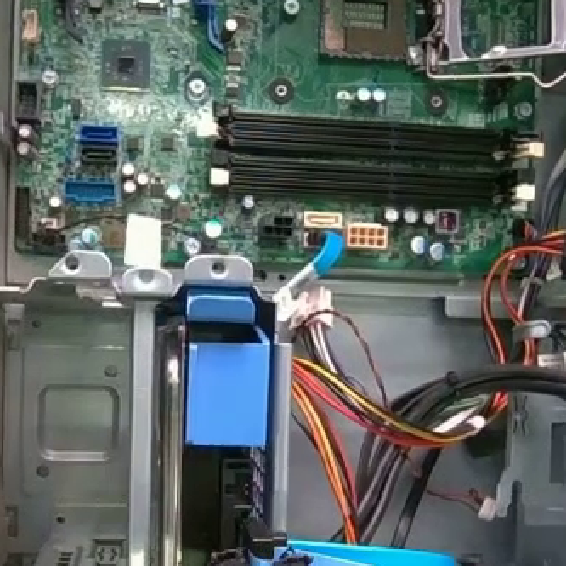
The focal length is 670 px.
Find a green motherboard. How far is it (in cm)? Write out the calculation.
Position in the image: (175, 75)
Edge pixels: (16, 89), (534, 100)
Size in the image = sqrt((534 - 16)^2 + (100 - 89)^2) = 518 px
Physical size ≈ 24.4 cm
Depth = focal length * physical size / size in the image = 670 * 24.4 / 518 = 31.6 cm
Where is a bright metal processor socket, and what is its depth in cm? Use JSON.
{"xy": [498, 9], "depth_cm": 32.0}
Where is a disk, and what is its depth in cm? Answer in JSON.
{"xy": [215, 502], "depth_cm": 17.6}
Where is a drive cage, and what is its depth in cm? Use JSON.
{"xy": [65, 432], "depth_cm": 32.1}
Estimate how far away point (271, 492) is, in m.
0.18
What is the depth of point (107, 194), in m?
0.30
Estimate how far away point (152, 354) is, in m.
0.17
